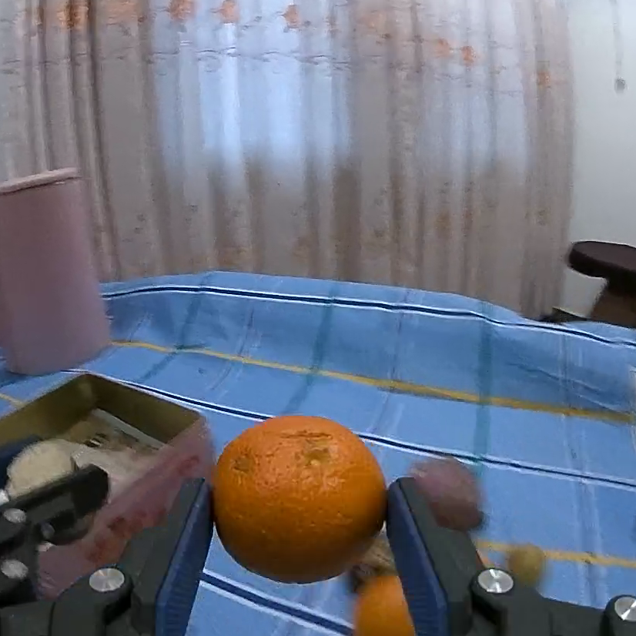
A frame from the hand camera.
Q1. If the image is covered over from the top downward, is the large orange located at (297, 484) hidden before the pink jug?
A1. No

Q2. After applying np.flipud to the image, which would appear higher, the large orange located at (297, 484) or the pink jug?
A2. The large orange

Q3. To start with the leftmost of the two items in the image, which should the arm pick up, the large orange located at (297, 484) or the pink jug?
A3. The pink jug

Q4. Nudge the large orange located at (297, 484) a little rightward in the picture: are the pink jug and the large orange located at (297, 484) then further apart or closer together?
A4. Further apart

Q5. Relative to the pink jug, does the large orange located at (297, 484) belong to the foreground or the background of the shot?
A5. The foreground

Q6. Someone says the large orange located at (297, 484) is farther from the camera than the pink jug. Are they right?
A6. No

